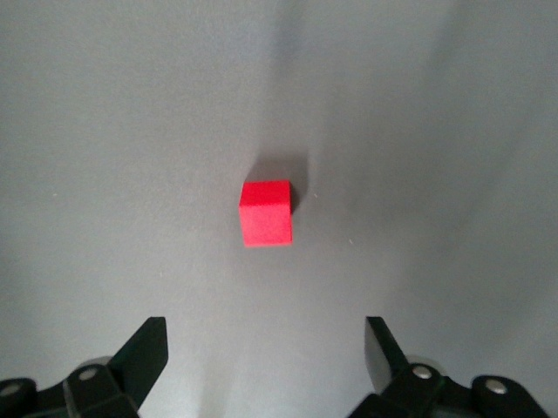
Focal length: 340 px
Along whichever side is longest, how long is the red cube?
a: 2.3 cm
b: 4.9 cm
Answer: b
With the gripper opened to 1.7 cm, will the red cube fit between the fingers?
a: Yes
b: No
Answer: b
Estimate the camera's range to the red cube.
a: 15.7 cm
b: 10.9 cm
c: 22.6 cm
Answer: c
